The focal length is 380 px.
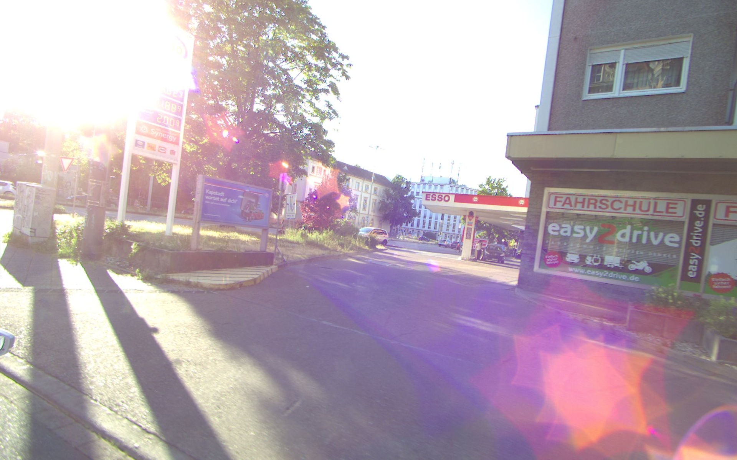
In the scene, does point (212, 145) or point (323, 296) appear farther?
point (212, 145)

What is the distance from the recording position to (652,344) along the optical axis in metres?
5.92

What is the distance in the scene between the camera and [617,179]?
33.2ft

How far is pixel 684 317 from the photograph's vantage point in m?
6.41

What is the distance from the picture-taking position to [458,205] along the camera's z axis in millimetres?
26394

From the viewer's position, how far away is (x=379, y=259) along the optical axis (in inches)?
680

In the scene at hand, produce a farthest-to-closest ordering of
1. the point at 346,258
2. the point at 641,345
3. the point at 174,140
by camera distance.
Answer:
the point at 346,258
the point at 174,140
the point at 641,345

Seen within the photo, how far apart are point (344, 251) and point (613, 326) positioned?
12.3 m

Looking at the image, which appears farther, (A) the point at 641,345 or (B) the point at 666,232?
(B) the point at 666,232

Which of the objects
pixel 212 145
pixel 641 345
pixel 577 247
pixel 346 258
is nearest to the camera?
pixel 641 345

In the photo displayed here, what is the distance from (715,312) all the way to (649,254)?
369 cm

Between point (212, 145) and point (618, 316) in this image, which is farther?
point (212, 145)

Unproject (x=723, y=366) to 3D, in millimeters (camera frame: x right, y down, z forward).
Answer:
(4653, 1600, 4983)

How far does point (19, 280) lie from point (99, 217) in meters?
2.12

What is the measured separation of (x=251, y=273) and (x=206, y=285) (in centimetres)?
136

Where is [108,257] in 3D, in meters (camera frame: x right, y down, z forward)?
(-5.57, 0.36, 8.08)

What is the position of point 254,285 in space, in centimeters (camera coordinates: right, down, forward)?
(-213, 80, 697)

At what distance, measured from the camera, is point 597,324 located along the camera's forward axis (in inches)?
277

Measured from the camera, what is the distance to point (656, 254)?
965cm

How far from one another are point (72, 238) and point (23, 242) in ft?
2.89

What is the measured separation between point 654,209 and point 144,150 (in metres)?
15.3

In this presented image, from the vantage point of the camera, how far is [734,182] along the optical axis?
8.86 metres

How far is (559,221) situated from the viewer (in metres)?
11.1
